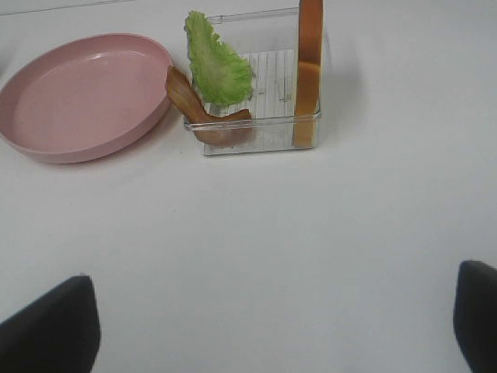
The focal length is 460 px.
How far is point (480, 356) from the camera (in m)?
0.109
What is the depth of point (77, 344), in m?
0.107
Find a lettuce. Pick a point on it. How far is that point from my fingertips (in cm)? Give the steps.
Where the fingertips would meet: at (270, 300), depth ≈ 12.0 cm
Lettuce: at (216, 64), depth ≈ 53.4 cm
Forward = object depth − fingertip depth = 53.4 − 12.0 = 41.4 cm
Right of the fingertips ≈ -6.2 cm
Down from the fingertips ≈ -16.7 cm
Straight-line distance = √(forward² + right² + down²) = √(41.4² + (-6.2)² + (-16.7)²) = 45.1 cm
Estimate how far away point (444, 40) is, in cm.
53.5
